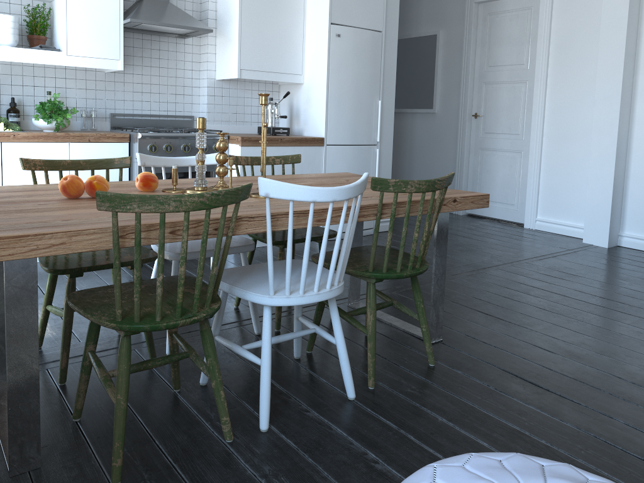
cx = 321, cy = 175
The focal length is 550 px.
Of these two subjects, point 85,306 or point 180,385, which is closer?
point 85,306

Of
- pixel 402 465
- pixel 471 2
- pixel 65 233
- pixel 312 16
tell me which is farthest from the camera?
pixel 471 2

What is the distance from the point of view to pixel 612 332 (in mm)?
2816

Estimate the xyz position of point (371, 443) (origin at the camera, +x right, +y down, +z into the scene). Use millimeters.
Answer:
(158, 857, 1774)

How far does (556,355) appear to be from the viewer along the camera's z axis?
2506 mm

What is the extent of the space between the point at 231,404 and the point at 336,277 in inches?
23.4

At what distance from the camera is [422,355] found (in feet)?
8.09

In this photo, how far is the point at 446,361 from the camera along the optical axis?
7.91 feet

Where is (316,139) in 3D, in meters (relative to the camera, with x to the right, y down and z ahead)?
(-0.04, -0.30, 4.55)

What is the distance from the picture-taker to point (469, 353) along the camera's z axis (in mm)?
2504

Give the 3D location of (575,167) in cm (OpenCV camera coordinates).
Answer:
(239, -7, 522)

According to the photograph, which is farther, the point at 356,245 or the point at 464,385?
the point at 356,245

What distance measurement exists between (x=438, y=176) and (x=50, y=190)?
5.02 m

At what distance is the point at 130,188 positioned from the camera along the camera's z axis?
2.31 m

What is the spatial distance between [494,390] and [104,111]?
3.48 m

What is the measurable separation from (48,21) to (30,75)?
42 centimetres

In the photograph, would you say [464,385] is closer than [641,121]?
Yes

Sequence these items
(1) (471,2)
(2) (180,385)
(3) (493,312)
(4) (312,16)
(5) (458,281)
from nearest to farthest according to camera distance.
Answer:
1. (2) (180,385)
2. (3) (493,312)
3. (5) (458,281)
4. (4) (312,16)
5. (1) (471,2)

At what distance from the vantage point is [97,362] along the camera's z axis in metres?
1.74

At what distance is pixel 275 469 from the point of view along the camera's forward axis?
1623 millimetres

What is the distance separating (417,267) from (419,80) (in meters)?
4.81

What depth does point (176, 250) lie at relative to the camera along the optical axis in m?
2.40

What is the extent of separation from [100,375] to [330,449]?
74 centimetres
